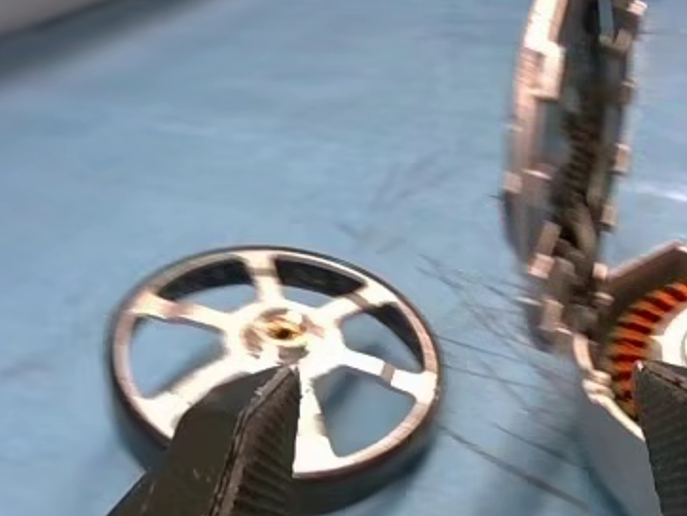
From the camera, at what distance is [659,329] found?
0.188 meters

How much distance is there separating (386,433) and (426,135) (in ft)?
0.754

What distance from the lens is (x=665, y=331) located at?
18.7cm

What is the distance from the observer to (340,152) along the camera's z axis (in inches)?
15.95

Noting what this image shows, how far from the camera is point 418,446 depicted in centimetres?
20.0

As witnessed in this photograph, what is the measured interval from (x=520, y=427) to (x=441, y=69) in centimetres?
33.1

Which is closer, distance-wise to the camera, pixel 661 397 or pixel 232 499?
pixel 232 499

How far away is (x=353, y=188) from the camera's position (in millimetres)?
369

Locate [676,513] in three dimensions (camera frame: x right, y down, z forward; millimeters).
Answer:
(42, 32, 89)

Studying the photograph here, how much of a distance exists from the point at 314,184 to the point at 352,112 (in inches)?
3.51

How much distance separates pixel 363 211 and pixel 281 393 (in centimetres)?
25.6

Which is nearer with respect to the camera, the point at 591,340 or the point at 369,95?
the point at 591,340

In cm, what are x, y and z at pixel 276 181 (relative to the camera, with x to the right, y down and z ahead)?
(-3.3, -3.8, 38.7)

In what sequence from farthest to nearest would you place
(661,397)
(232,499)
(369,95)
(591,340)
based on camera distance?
(369,95)
(591,340)
(661,397)
(232,499)

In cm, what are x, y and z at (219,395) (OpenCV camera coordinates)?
(-1.5, 1.6, 8.9)

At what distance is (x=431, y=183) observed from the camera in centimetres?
36.1

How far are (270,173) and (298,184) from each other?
2.4 centimetres

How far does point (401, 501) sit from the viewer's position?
0.201 meters

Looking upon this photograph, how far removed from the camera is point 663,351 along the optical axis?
18.2 cm

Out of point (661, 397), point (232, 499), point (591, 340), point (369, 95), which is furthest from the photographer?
point (369, 95)

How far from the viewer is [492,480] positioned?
202 millimetres

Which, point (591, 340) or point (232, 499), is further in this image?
point (591, 340)

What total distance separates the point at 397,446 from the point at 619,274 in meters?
0.077
